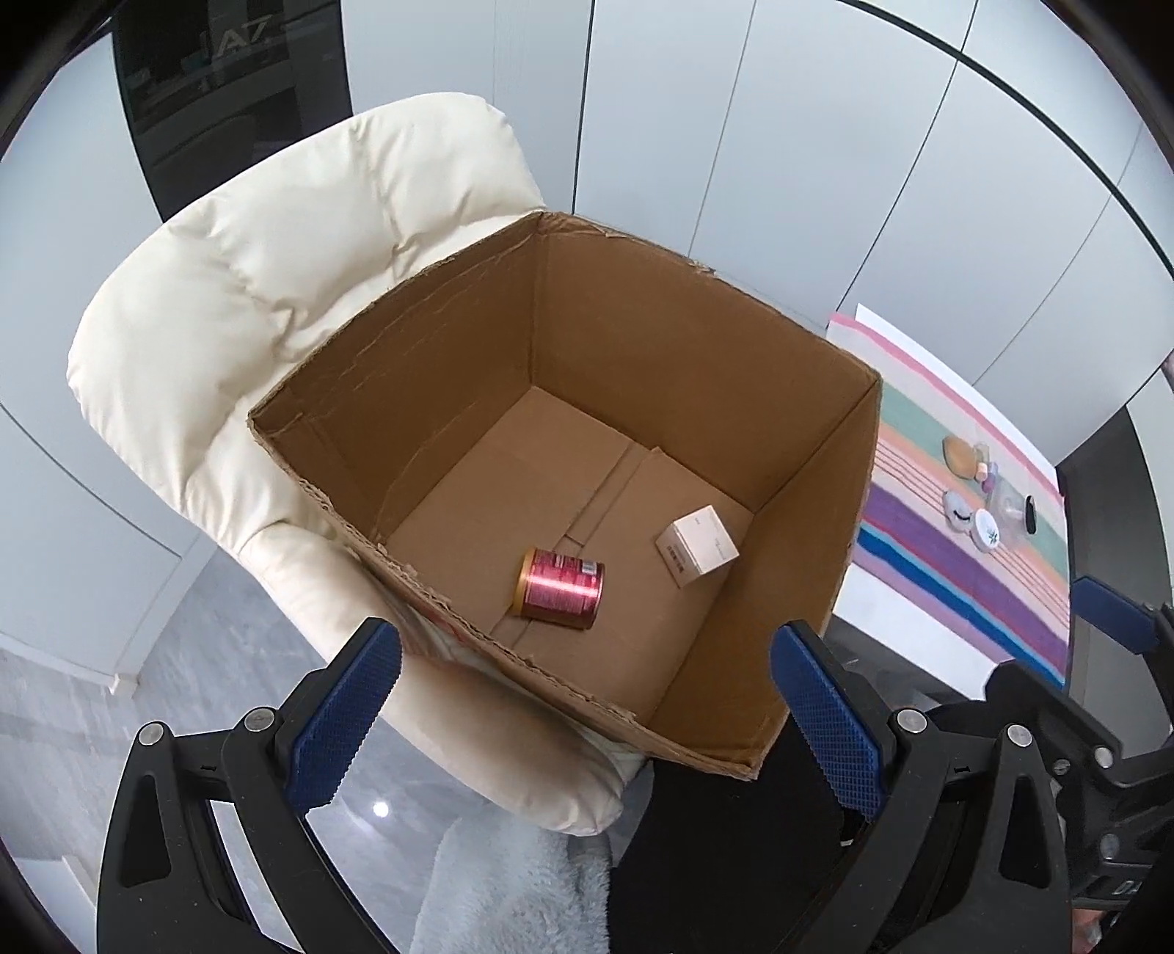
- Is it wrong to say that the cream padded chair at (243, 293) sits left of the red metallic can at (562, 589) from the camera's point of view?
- no
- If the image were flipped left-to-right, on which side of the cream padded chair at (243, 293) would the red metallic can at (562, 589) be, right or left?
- left
